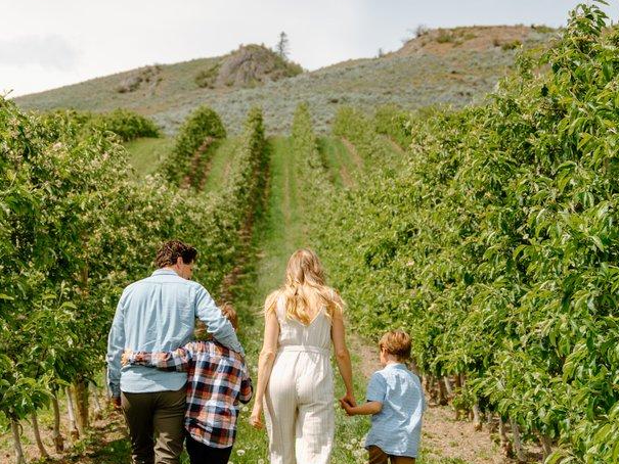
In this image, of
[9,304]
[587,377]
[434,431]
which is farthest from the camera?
[434,431]

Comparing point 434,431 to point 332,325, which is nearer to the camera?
point 332,325

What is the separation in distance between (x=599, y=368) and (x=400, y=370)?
6.80 ft

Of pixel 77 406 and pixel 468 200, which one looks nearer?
pixel 468 200

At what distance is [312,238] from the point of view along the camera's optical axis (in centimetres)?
3475

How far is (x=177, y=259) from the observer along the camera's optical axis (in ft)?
20.3

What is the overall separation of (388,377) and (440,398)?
784 cm

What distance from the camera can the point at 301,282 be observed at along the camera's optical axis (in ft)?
20.3

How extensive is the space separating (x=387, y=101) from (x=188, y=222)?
59.0 meters

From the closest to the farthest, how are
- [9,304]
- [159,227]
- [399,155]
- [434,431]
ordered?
[9,304], [434,431], [159,227], [399,155]

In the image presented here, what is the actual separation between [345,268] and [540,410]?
1414 centimetres

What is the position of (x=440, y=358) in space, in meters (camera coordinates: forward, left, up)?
(9.77, -1.65, -1.61)

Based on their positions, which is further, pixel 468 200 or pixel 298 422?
pixel 468 200

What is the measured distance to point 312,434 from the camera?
6.06 meters

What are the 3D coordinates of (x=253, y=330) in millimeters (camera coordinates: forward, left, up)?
(19367, 1443, -2518)

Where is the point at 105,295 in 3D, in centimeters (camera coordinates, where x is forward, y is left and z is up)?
(1049, 283, -89)

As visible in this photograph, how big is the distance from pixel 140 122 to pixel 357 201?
1945 inches

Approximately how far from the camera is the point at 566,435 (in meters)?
5.85

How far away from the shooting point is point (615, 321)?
520 centimetres

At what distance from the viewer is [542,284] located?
5.95 meters

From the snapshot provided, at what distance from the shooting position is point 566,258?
5467mm

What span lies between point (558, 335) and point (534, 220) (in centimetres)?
117

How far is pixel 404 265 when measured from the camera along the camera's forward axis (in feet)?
41.8
